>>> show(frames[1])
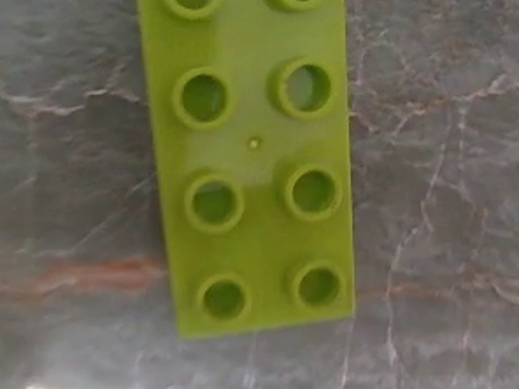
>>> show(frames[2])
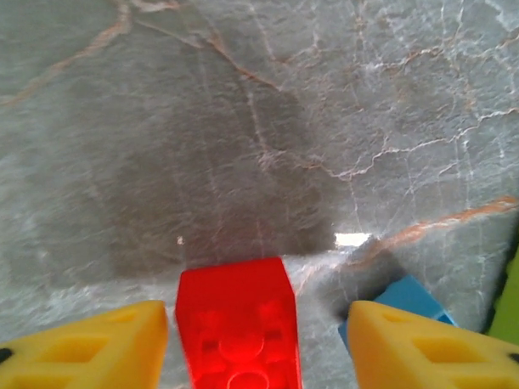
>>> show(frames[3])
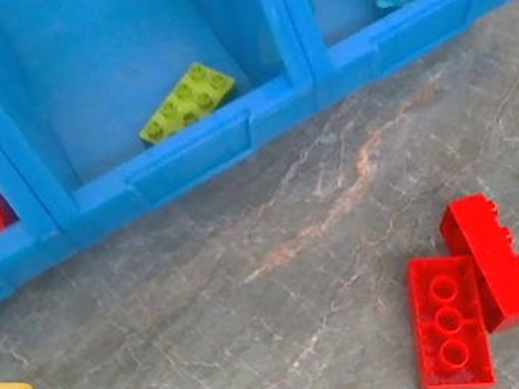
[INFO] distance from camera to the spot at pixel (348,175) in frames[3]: 35.6 cm.
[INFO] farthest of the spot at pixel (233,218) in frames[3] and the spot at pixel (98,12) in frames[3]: The spot at pixel (98,12) in frames[3].
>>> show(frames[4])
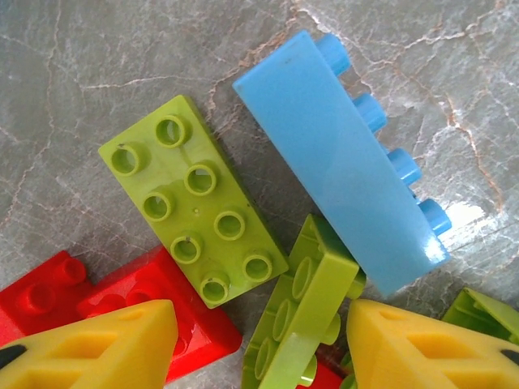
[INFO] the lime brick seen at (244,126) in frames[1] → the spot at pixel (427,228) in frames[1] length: 4.4 cm.
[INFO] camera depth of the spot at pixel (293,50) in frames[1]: 10.8 cm.
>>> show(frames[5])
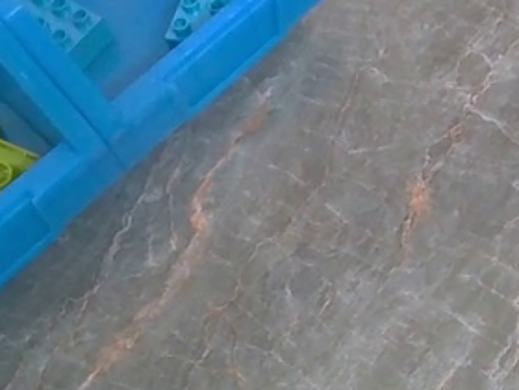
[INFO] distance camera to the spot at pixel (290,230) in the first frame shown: 11.4 cm.
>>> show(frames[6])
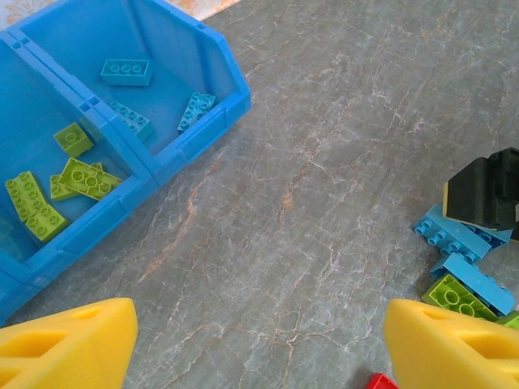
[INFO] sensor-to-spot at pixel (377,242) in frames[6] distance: 34.7 cm.
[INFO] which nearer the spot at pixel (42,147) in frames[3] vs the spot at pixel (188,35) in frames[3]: The spot at pixel (42,147) in frames[3].
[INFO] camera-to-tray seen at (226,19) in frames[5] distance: 36.3 cm.
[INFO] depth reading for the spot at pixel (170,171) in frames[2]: 9.7 cm.
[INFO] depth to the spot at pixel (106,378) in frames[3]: 31.9 cm.
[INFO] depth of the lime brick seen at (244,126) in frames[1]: 10.9 cm.
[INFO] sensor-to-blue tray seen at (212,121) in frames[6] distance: 36.4 cm.
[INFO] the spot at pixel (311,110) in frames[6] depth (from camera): 43.4 cm.
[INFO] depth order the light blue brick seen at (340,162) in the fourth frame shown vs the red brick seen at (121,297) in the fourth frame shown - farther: The red brick.
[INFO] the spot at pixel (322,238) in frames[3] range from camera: 34.0 cm.
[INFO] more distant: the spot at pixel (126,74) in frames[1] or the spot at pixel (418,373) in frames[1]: The spot at pixel (418,373) in frames[1].
